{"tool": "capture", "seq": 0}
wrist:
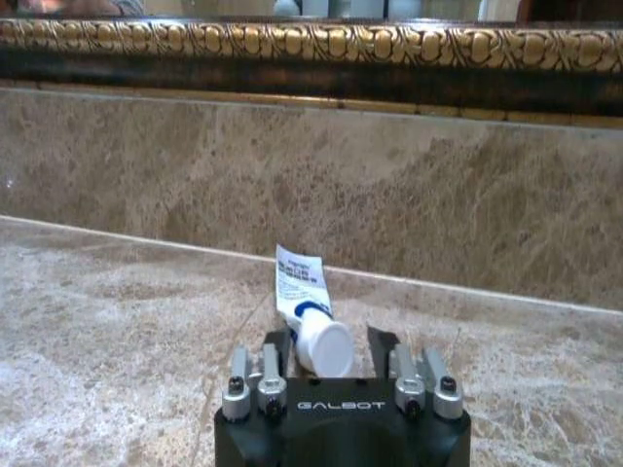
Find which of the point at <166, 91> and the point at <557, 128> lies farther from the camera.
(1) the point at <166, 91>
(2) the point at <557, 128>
1
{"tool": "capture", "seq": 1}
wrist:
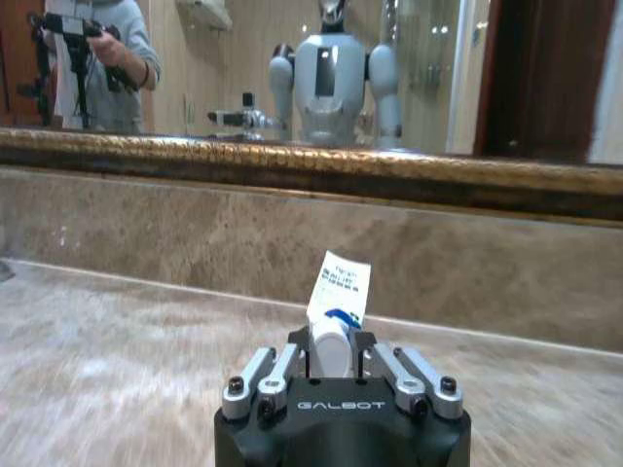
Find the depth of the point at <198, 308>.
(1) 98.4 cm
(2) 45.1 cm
2
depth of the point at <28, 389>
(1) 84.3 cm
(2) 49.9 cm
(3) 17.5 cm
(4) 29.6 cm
4
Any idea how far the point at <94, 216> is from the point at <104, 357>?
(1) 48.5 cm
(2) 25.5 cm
2
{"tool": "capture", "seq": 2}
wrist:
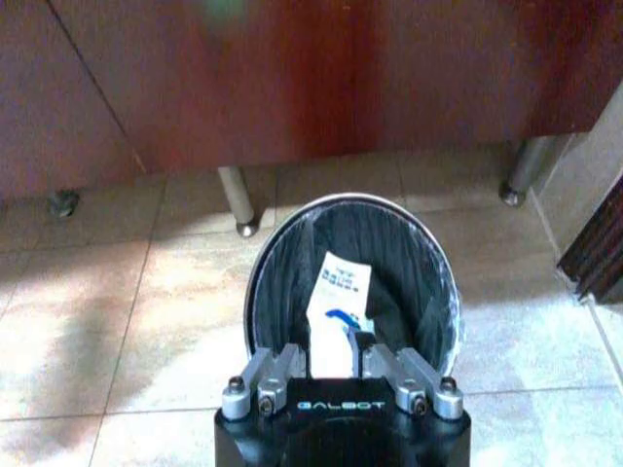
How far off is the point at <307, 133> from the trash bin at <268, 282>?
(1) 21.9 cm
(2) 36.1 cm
1
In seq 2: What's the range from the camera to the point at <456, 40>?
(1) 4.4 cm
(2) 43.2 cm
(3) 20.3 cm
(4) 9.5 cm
2
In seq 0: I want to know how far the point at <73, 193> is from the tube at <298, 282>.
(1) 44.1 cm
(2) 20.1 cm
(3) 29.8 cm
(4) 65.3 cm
3
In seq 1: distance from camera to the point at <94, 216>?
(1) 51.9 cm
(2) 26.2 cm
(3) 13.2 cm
1
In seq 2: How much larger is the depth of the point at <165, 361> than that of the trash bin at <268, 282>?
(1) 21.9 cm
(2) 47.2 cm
1
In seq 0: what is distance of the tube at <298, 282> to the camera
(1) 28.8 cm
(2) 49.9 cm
1
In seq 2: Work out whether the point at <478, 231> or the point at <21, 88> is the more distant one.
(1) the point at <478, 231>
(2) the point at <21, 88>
1
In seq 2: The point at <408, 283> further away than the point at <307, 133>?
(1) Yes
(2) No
2
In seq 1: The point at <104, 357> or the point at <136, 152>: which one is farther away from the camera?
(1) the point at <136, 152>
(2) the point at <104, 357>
1
